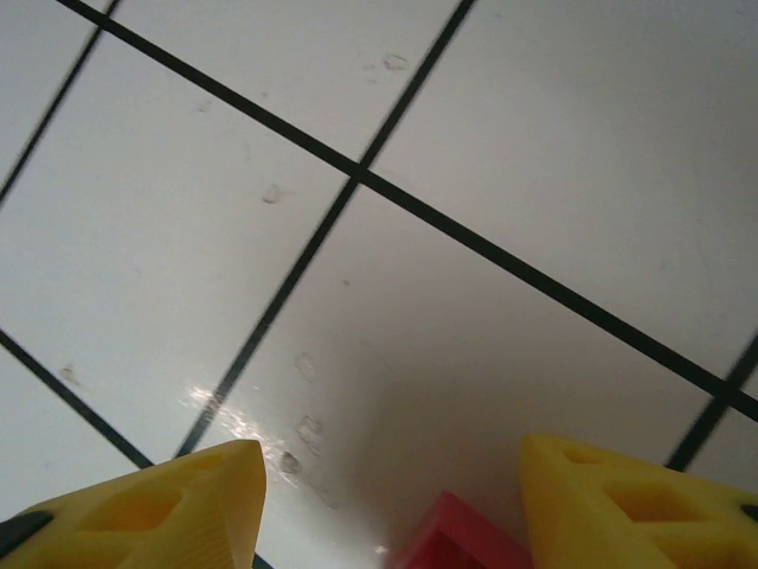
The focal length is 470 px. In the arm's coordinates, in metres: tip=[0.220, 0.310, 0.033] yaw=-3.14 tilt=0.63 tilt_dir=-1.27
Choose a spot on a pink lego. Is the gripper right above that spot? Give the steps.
Pink lego: at (456, 539)
Spot straight below the gripper: (408, 440)
Offset right in the image: about 0.012 m
Offset up in the image: about -0.018 m
Image right, in the arm's axes = (cos(yaw), sin(yaw)) = (cos(-3.14), sin(-3.14)) = (-1.000, -0.002)
Image up, in the arm's axes = (-sin(yaw), cos(yaw)) = (0.002, -1.000)
Move = offset right * image right + offset up * image up = 0.012 * (-1.000, -0.002) + (-0.018) * (0.002, -1.000) = (-0.012, 0.018) m
Target = tip + move = (0.220, 0.310) + (-0.012, 0.018) = (0.208, 0.328) m
Length of the move = sqrt((-0.012)^2 + 0.018^2) = 0.022 m
Lined up (within 0.02 m)? 0.022 >= 0.02, so no
